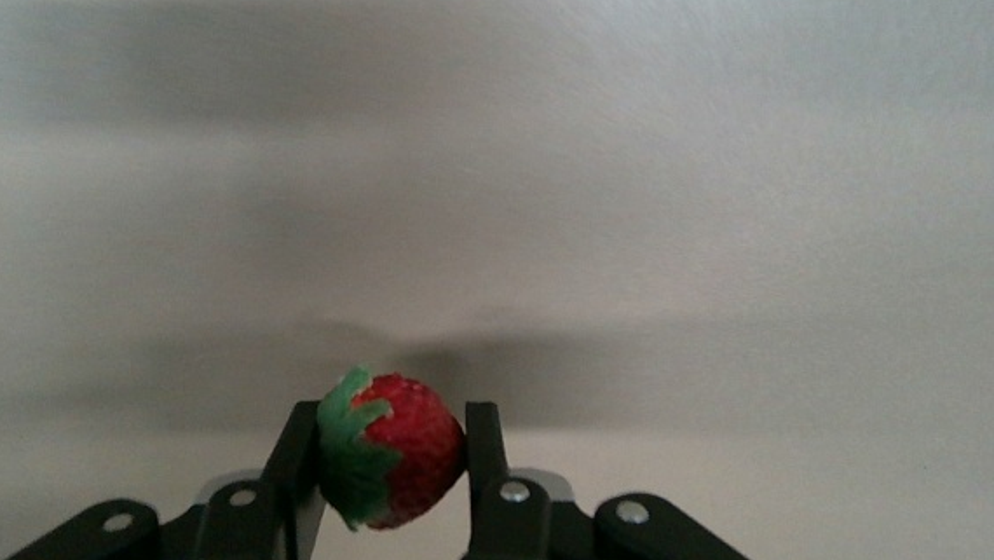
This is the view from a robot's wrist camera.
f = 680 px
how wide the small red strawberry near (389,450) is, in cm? around 3 cm
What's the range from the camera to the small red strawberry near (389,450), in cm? around 13 cm
